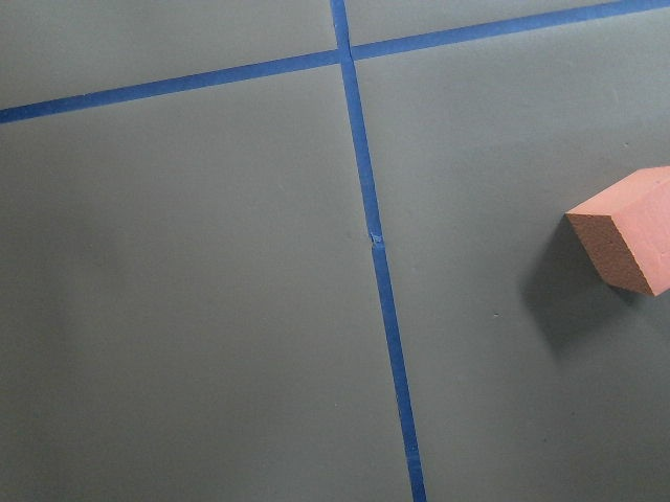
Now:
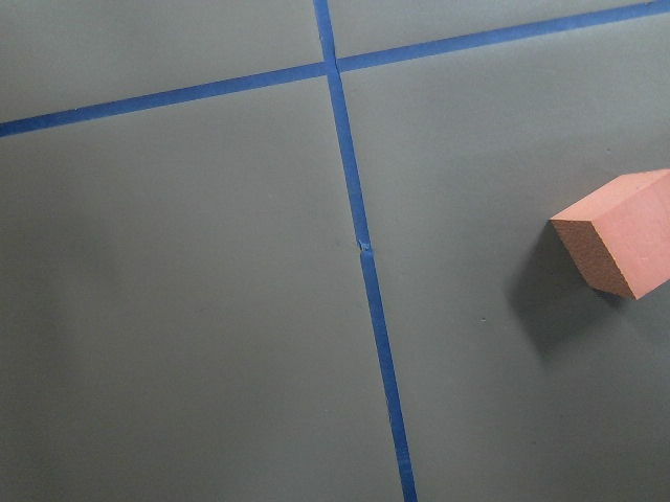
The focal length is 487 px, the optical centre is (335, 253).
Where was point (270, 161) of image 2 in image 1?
[281, 151]
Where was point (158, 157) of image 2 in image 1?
[167, 145]
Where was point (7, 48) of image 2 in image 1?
[15, 32]
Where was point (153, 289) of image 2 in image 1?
[161, 279]
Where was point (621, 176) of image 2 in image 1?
[639, 170]
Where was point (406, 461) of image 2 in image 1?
[415, 457]
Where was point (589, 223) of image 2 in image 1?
[609, 217]
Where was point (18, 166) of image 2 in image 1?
[24, 153]
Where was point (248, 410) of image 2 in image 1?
[256, 403]
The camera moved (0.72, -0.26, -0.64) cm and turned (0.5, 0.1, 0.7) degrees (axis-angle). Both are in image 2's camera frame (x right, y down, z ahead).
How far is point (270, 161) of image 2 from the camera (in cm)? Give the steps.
In image 1: (281, 151)
Lens distortion: small
With the camera's turn undone = (281, 151) rotated by (-0.5, -0.1, -0.7) degrees = (279, 156)
Shift in x = 279 − 270 = 9 px, too small to triangulate
Estimated depth ≈ 35.8 cm
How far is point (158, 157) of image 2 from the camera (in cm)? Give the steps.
In image 1: (167, 145)
Lens distortion: small
With the camera's turn undone = (167, 145) rotated by (-0.5, -0.1, -0.7) degrees = (165, 151)
Shift in x = 165 − 158 = 7 px, too small to triangulate
Estimated depth ≈ 35.7 cm
